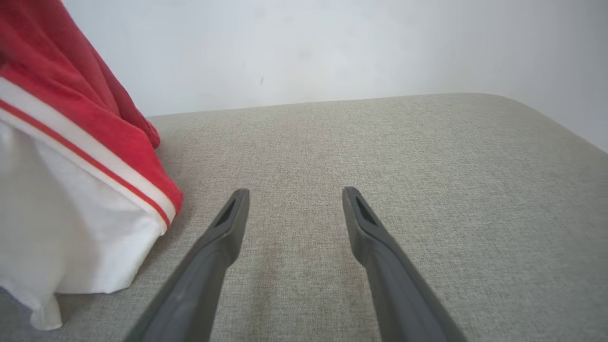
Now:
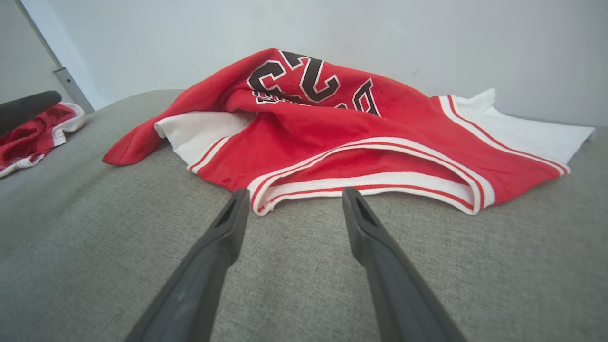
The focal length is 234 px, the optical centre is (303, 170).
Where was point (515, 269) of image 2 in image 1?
[274, 193]
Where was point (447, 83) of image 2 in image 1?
[286, 87]
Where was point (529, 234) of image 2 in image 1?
[289, 171]
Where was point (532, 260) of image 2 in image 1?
[286, 185]
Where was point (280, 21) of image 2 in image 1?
[128, 49]
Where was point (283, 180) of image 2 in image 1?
moved
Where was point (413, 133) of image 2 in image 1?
moved
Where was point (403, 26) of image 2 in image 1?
[239, 45]
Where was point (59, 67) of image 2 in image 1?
out of view
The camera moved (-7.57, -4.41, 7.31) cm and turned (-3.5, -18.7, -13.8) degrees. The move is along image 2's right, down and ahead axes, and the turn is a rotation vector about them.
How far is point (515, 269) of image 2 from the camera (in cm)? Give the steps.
Match in image 1: (274, 193)
Lens distortion: too large to triangulate
Depth ~ 11.9 cm
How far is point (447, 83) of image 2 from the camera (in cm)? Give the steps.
Match in image 1: (286, 87)
Lens distortion: small
Corrected for the turn = (286, 87) rotated by (3.5, 18.7, 13.8) degrees = (388, 74)
Shift in x = 388 - 447 = -59 px
Pixels from centre = 388 - 303 = 85 px
Depth = (focal length * move right - pixels from centre * move ahead) / shift = (234 * (-7.57) - 85 * 7.31) / (-59) = (-1771.38 - 621.35) / (-59) = -2392.73 / (-59) = 40.6 cm
